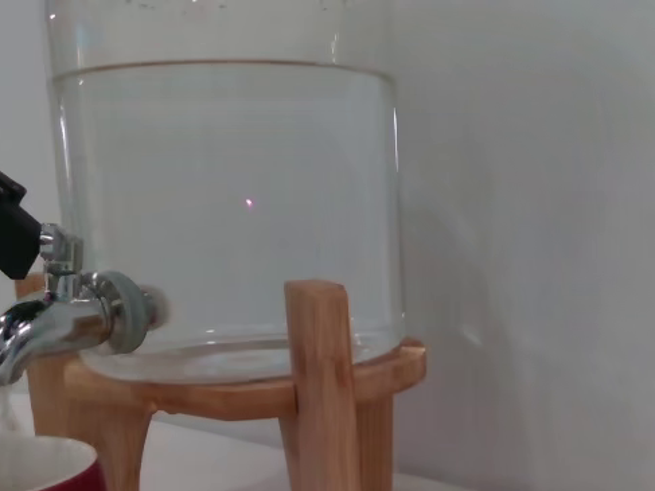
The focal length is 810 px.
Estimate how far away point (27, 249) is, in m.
0.31
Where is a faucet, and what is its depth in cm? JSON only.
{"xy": [84, 310], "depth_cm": 31.7}
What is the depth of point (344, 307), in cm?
29.8
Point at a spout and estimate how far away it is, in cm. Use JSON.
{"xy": [45, 326], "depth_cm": 30.7}
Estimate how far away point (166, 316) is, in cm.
33.3
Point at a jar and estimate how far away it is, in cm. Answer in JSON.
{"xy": [227, 127], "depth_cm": 32.0}
